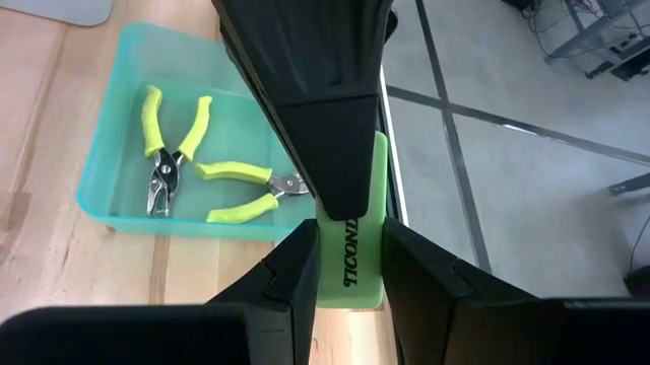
Is the teal tray @ (170, 60) sitting left or right of the fingertips?
left

how much further does the gripper need to advance to be level with the teal tray @ (170, 60)
25.6 cm

sideways move needed to align with the green Ticonderoga eraser @ (350, 284)?
0.2 cm to the left

Need depth of the green Ticonderoga eraser @ (350, 284) from the camera.
10.0 cm

